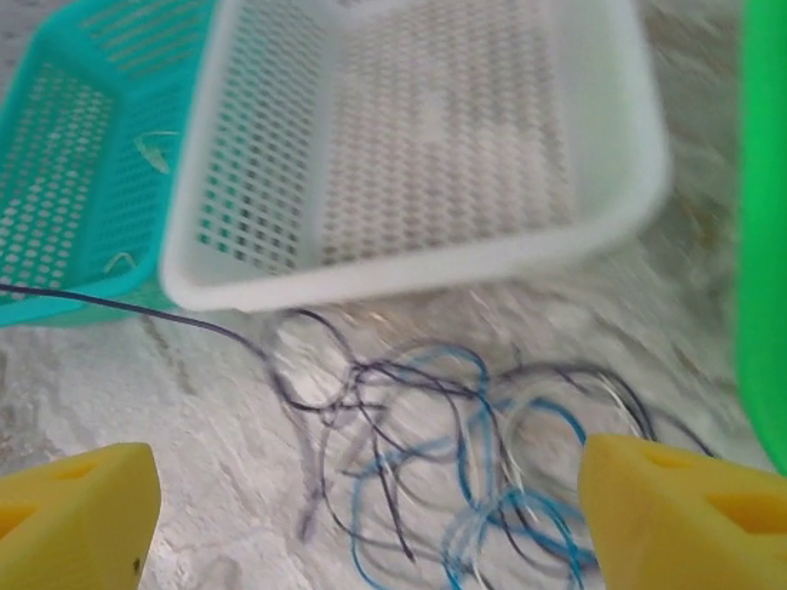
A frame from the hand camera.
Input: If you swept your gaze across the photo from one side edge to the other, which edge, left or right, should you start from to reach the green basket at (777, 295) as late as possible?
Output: left
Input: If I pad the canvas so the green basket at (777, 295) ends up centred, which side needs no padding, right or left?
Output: left
